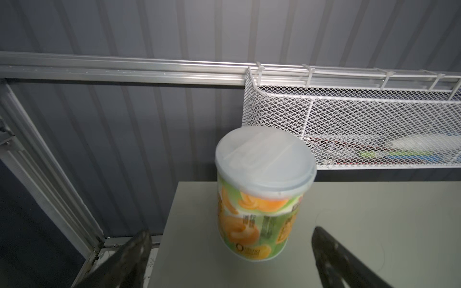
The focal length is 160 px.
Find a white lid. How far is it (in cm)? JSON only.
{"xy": [264, 161], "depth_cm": 11.3}
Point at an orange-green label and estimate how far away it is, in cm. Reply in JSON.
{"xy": [257, 221], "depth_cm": 11.4}
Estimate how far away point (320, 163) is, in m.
0.24
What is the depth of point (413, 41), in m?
0.28
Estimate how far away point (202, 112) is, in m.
0.32
